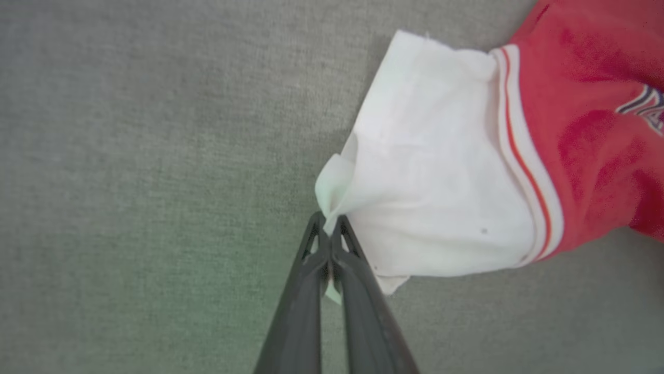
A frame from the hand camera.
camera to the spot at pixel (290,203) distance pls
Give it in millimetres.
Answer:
116
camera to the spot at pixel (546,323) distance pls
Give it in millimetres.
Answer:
159
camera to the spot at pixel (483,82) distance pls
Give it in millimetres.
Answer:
125
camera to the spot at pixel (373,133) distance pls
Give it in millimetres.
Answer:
117
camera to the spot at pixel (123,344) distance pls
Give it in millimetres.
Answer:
109
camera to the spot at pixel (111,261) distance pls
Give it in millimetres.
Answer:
104
